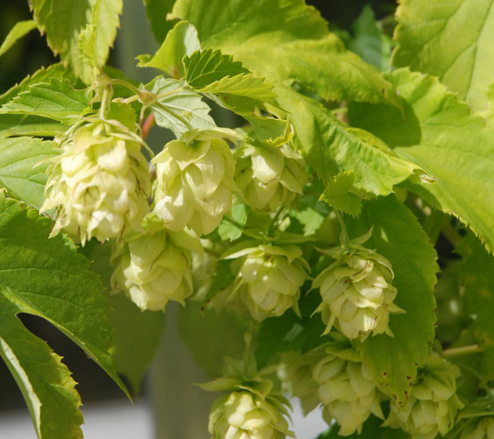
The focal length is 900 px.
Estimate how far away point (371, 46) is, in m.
0.479
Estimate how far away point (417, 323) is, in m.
0.329
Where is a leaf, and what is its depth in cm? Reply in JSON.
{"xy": [410, 294], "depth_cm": 33.3}
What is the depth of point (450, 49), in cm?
38.9
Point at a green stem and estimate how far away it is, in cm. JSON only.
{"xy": [462, 351], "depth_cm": 38.1}
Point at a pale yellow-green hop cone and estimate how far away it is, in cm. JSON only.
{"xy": [99, 182], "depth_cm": 26.2}
